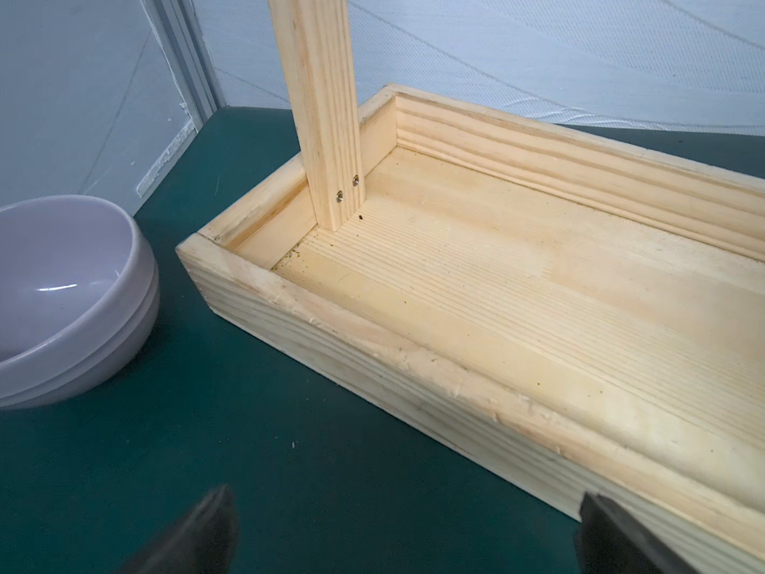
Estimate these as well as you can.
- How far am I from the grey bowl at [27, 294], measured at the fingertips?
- 26.7 cm
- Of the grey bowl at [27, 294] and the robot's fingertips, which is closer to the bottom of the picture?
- the robot's fingertips
